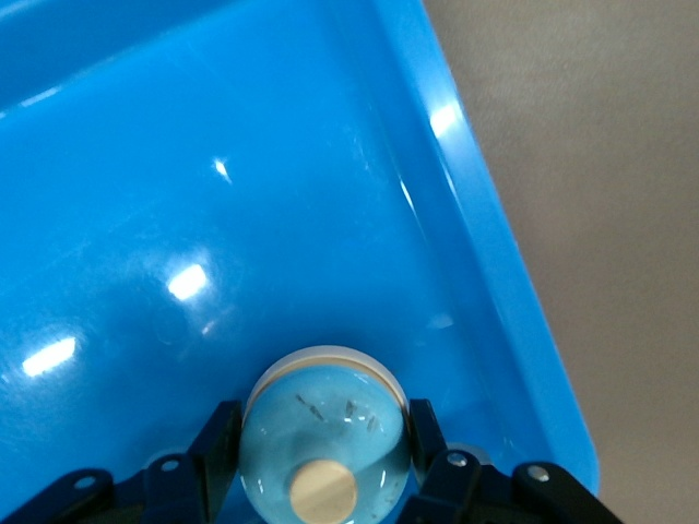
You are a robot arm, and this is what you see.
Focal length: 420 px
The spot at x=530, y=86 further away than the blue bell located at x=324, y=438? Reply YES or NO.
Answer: YES
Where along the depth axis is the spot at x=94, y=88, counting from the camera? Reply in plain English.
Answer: Measured from the camera, the spot at x=94, y=88 is 6.8 inches away.
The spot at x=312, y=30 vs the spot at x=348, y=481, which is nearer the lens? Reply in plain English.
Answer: Of the spot at x=312, y=30 and the spot at x=348, y=481, the camera is closer to the spot at x=348, y=481.
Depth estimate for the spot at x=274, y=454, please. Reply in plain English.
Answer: The distance from the camera to the spot at x=274, y=454 is 5.2 inches.
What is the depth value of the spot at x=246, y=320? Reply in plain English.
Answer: In this image, the depth of the spot at x=246, y=320 is roughly 7.1 inches.
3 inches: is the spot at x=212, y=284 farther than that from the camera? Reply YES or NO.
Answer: YES
